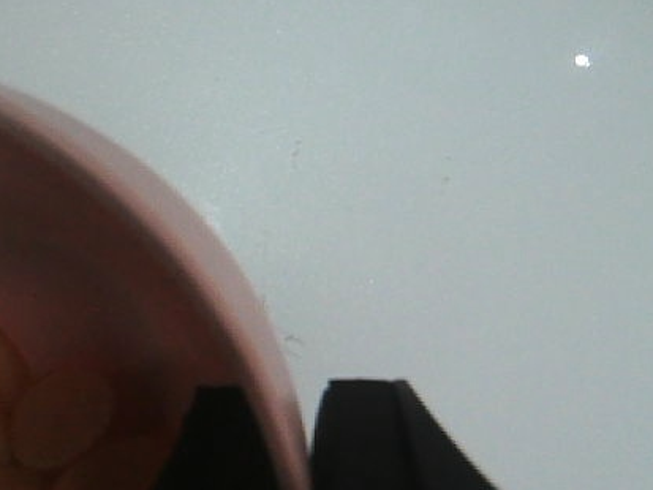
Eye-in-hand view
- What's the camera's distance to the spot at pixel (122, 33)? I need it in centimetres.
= 42.9
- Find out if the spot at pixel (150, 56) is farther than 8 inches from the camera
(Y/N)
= Y.
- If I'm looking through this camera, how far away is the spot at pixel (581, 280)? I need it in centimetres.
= 44.0
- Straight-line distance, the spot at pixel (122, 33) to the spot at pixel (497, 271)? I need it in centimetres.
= 24.4
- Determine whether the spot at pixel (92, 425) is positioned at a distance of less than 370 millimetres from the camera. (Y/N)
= Y.
